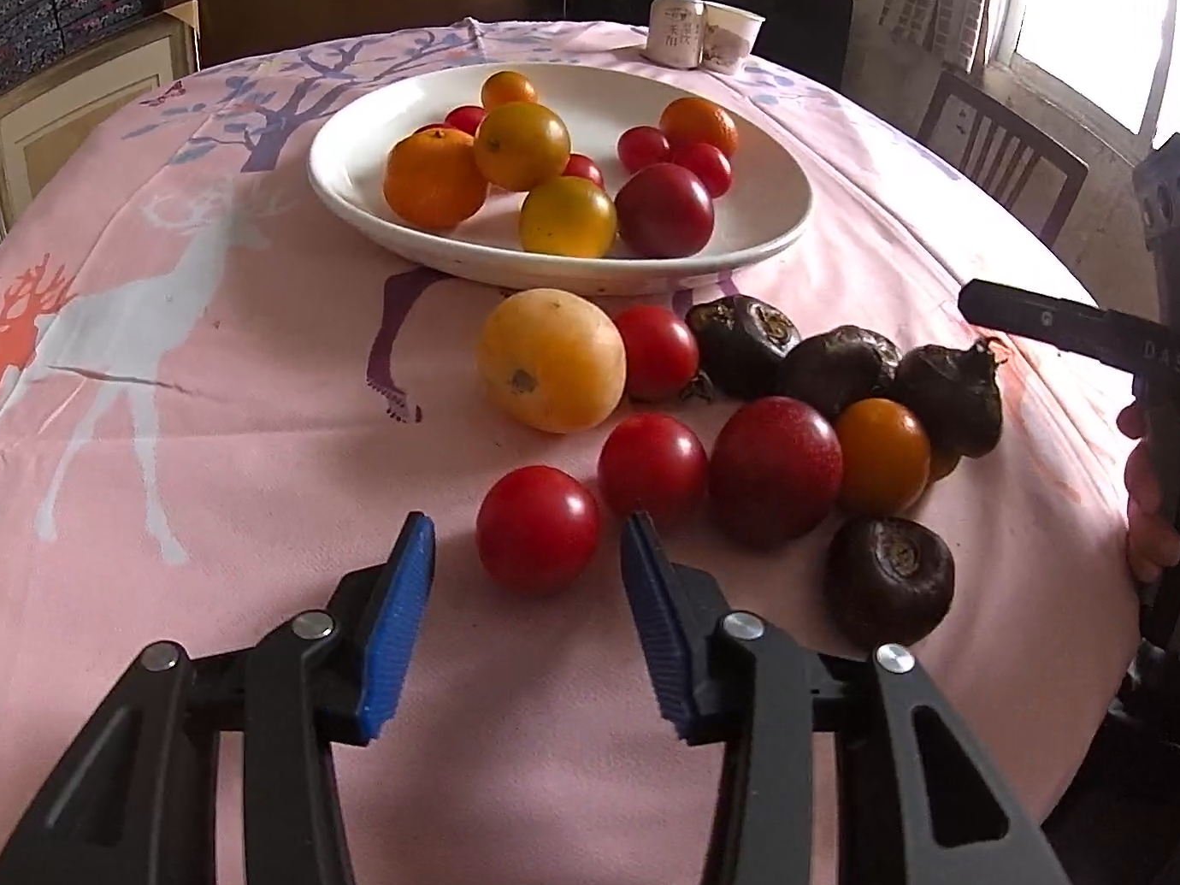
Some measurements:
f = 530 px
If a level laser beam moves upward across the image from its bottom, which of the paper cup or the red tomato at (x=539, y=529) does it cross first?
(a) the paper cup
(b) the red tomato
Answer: b
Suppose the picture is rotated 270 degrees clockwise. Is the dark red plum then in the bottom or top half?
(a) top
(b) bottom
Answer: a
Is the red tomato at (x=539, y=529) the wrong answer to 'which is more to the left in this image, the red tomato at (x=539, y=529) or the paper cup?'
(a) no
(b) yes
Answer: a
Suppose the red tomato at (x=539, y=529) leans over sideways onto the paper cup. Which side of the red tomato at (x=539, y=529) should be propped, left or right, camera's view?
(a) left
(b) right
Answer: b
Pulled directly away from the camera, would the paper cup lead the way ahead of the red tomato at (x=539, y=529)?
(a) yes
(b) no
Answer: a
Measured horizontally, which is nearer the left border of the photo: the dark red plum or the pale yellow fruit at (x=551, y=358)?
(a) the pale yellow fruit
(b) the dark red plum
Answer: a
